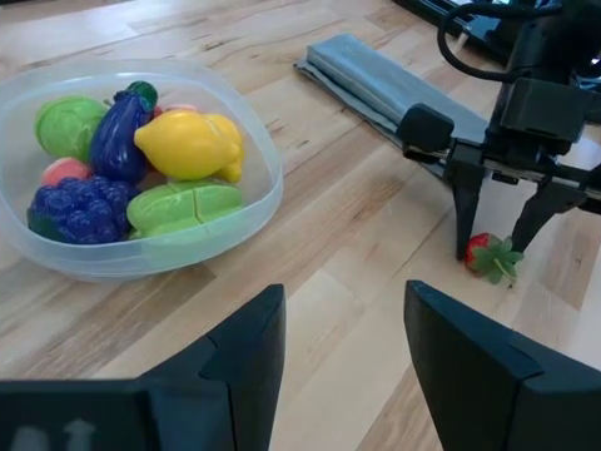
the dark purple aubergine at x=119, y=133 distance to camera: 25 centimeters
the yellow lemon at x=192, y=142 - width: 5 centimeters
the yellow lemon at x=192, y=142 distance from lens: 25 centimeters
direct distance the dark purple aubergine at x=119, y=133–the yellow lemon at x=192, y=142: 4 centimeters
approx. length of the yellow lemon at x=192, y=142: 7 centimeters
